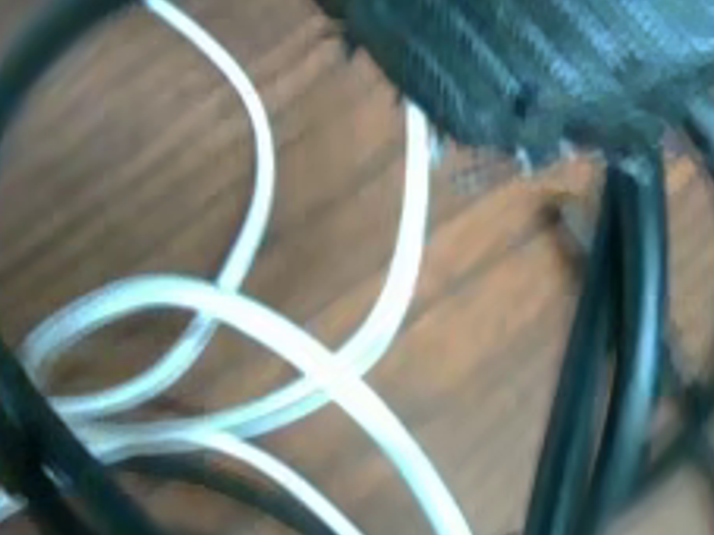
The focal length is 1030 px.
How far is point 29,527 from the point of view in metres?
0.214

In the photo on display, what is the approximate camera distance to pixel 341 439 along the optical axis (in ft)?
0.732

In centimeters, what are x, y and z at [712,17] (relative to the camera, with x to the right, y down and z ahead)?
(2.6, -1.8, 7.3)

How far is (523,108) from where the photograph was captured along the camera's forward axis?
78 mm

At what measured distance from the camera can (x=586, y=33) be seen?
7.5cm

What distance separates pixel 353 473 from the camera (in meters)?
0.221

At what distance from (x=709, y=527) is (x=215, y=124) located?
14.6cm

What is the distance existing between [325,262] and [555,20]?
162mm

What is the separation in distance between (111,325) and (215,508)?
45 millimetres

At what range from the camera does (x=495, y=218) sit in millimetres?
241

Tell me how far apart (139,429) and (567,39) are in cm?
16.5

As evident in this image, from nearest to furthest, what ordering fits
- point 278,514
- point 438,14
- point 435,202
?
point 438,14 → point 278,514 → point 435,202

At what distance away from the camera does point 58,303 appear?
0.229 m

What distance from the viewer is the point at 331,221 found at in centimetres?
23.8

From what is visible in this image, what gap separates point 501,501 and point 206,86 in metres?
0.116

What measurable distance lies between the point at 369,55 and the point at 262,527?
6.05 inches

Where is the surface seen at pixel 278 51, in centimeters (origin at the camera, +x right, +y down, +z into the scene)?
(-1.7, -5.0, 25.1)

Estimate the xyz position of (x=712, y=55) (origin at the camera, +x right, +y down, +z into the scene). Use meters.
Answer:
(0.026, -0.016, 0.074)

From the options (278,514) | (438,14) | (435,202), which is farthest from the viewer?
(435,202)

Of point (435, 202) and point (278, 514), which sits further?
point (435, 202)

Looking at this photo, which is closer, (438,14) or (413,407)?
(438,14)

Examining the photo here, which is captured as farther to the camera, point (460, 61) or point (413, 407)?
point (413, 407)

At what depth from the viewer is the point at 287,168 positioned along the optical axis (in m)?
0.242
